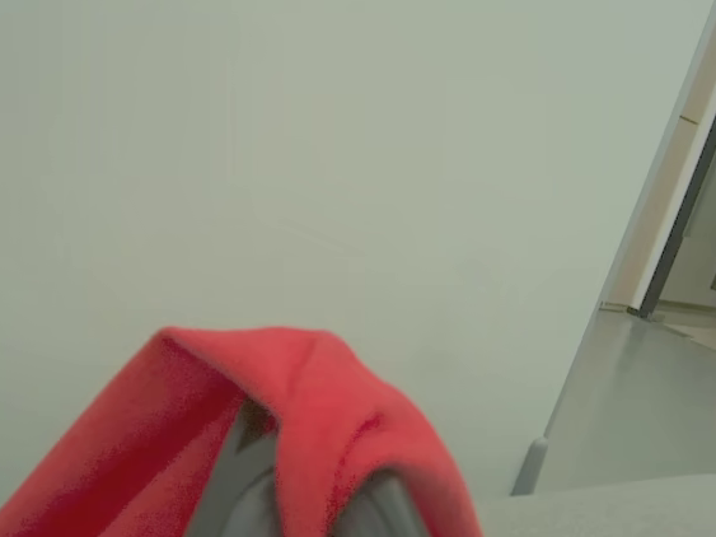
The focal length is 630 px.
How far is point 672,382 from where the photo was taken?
8.975ft

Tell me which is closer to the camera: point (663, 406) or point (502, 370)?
point (502, 370)

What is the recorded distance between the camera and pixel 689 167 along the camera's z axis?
11.984ft

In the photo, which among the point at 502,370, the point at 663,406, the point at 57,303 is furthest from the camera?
the point at 663,406

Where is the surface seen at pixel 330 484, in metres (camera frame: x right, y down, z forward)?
(-0.003, 0.026, 0.074)

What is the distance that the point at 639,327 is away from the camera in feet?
11.703

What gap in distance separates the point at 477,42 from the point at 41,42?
47.7 centimetres

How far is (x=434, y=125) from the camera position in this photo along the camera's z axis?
0.756 metres

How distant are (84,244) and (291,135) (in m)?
0.239

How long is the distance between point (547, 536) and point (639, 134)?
67.2 cm

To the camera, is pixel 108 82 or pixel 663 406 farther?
pixel 663 406

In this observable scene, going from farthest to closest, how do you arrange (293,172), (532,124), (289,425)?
(532,124) → (293,172) → (289,425)

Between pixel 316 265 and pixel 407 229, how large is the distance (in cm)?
13.2

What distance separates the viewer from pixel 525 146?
0.854 metres

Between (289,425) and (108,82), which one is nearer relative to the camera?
(289,425)

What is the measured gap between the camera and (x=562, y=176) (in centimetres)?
91.4

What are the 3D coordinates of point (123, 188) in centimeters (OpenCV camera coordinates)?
(-22.1, -7.5, 57.3)

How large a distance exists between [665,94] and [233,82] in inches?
27.11

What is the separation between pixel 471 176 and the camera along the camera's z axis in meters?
0.816

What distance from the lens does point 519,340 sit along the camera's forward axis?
3.235ft

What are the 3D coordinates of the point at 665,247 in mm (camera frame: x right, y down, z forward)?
(1673, -104, 3640)

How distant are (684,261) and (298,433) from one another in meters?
4.263

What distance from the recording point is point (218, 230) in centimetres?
64.2
